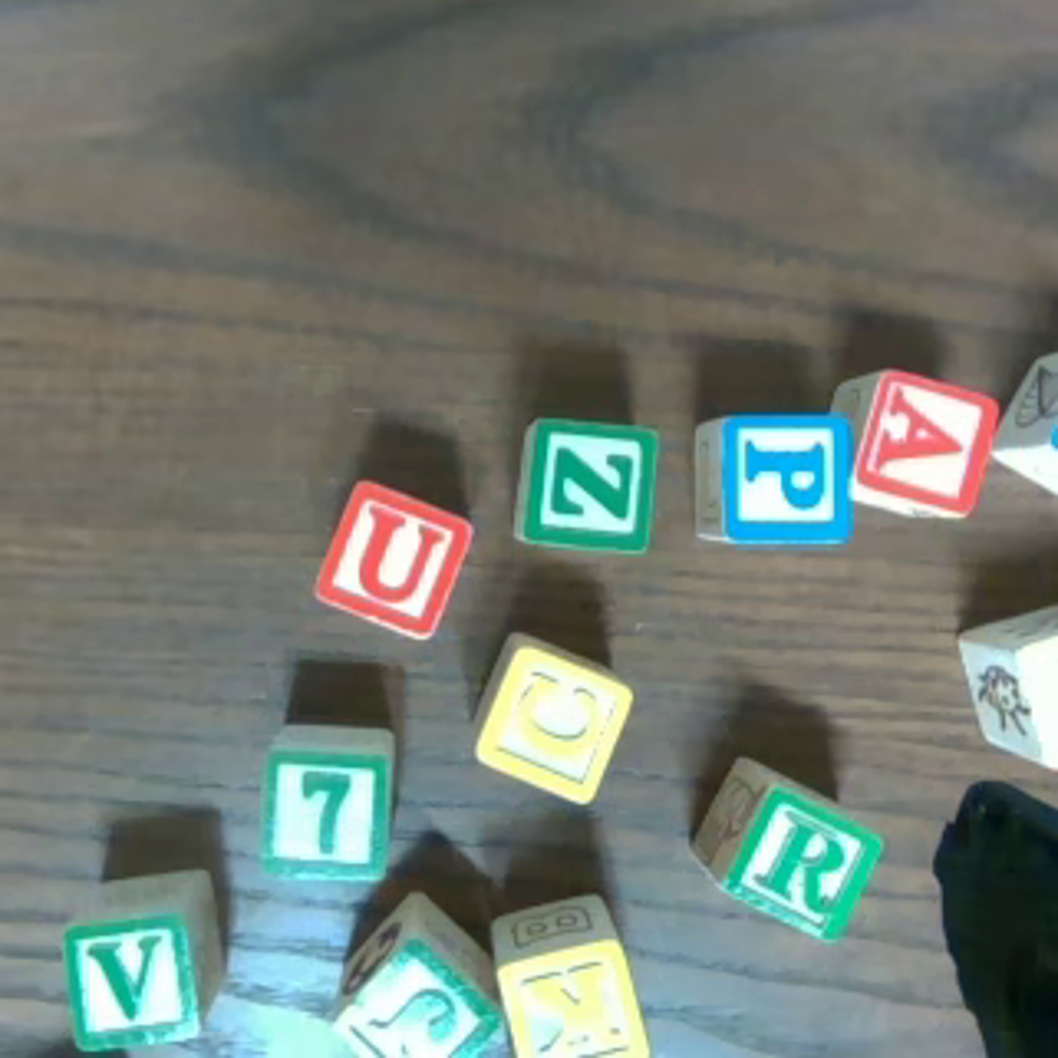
Edge to edge, how wide is the yellow-faced wooden cube at pixel (555, 706)?
Around 0.033 m across.

depth from camera for the yellow-faced wooden cube at pixel (555, 706)
0.254 m.

